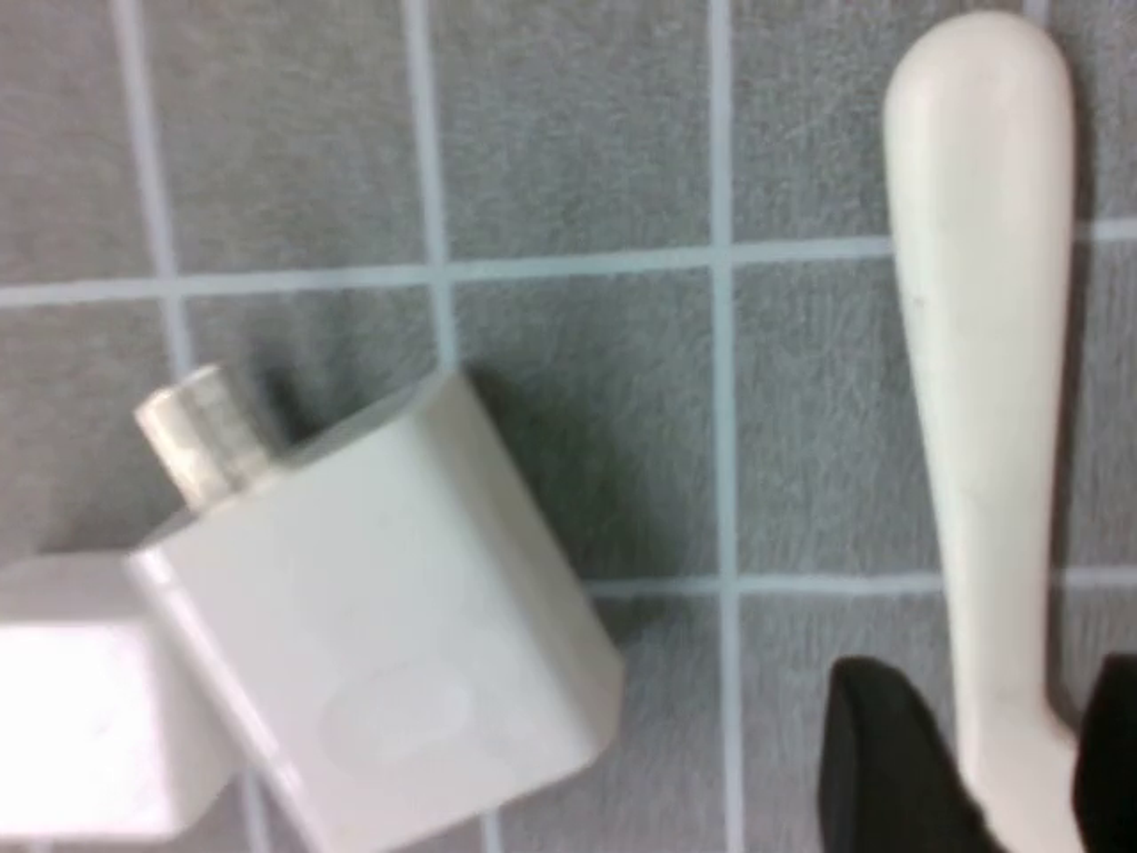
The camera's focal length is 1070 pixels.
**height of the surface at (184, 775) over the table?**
2.8 cm.

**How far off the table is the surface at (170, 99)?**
0.0 cm.

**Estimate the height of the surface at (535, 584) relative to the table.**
2.4 cm.

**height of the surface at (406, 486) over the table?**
3.0 cm.

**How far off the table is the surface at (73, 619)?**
2.7 cm.

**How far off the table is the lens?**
15.4 cm.

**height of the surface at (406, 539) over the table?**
3.0 cm.

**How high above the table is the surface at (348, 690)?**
3.1 cm.

